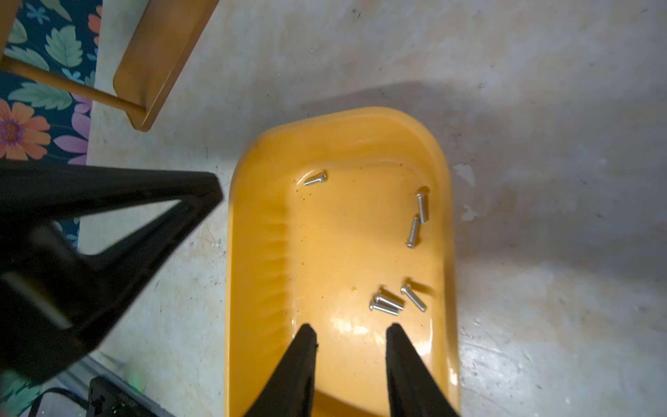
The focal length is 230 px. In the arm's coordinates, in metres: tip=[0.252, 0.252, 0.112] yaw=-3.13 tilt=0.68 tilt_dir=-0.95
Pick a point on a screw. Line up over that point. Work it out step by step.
Screw: at (406, 290)
Spot straight below the gripper: (393, 282)
Gap right in the image ≈ 0.010 m
Gap up in the image ≈ -0.004 m
Image right, in the arm's axes = (cos(yaw), sin(yaw)) = (cos(-3.13), sin(-3.13)) = (-1.000, -0.012)
Image up, in the arm's axes = (-sin(yaw), cos(yaw)) = (0.012, -1.000)
Move = gap right · image right + gap up · image up = 0.010 · (-1.000, -0.012) + (-0.004) · (0.012, -1.000) = (-0.010, 0.004) m
Goal = tip + move = (0.252, 0.252) + (-0.010, 0.004) = (0.242, 0.256) m
Distance to move = √((-0.010)² + 0.004²) = 0.011 m
Lined up to begin with (within 0.02 m)? 0.011 < 0.02, so yes
